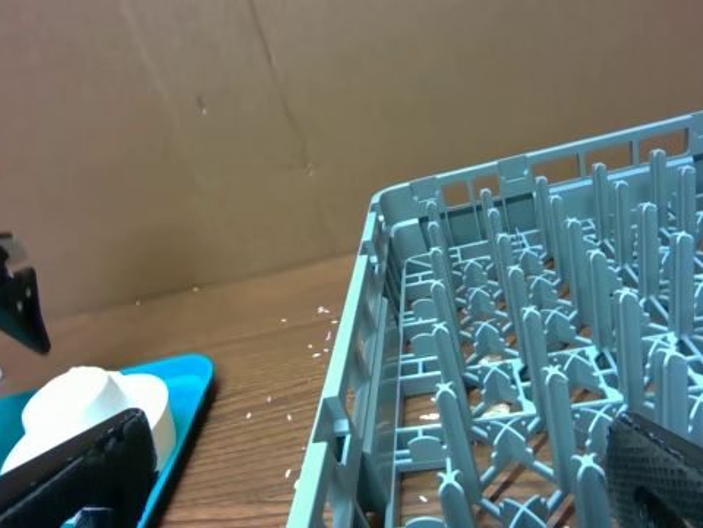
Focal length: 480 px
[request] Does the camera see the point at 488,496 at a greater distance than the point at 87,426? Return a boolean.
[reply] false
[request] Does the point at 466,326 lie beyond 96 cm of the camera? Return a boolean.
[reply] false
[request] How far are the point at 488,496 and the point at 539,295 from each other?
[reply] 18.1 cm
